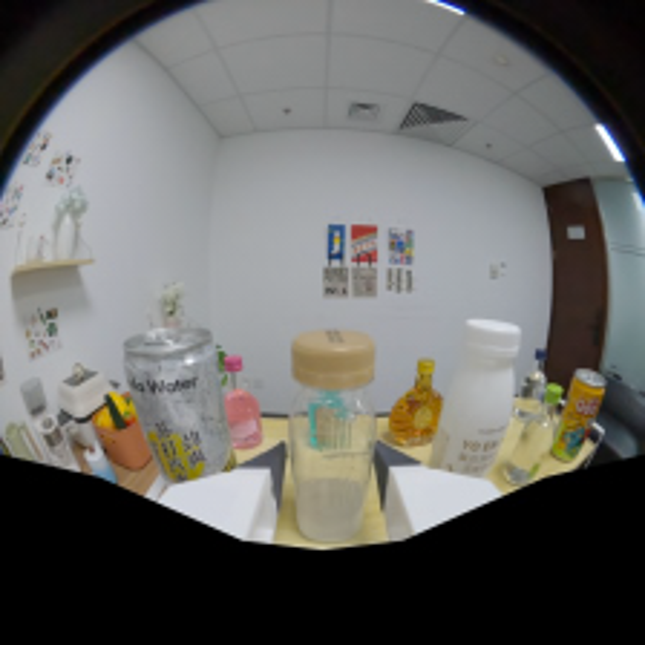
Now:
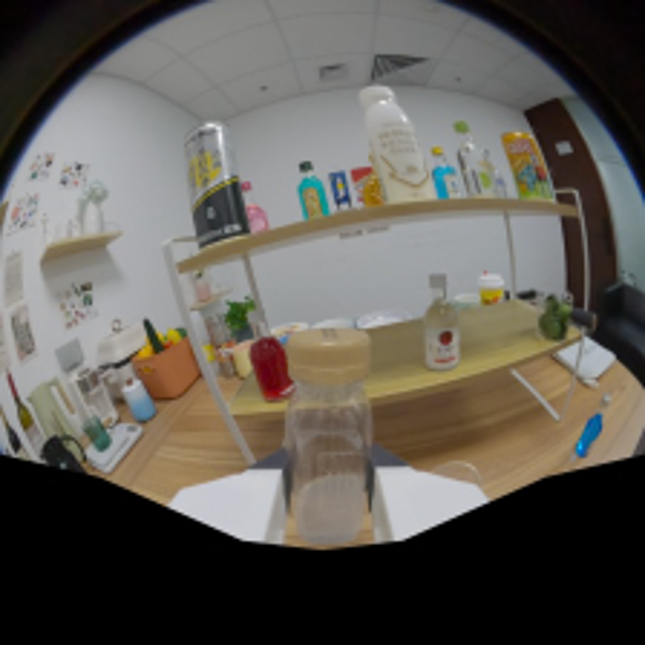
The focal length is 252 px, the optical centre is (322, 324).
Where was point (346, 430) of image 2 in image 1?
moved
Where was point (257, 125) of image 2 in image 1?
[269, 151]
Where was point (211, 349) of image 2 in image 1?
hidden
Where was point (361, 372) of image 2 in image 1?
moved
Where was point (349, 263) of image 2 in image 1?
[329, 323]
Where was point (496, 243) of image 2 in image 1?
hidden
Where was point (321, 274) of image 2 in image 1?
[297, 329]
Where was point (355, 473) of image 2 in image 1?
moved
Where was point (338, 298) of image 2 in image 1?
hidden
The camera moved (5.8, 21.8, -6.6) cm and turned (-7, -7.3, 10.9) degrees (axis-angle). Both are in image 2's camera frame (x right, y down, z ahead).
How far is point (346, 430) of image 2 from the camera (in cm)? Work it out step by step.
In image 1: it moved, so can't triangulate
Estimated depth ≈ 9.2 cm
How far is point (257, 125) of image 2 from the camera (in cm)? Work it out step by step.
In image 1: (269, 151)
Lens distortion: too large to triangulate
Estimated depth ≈ 164.9 cm
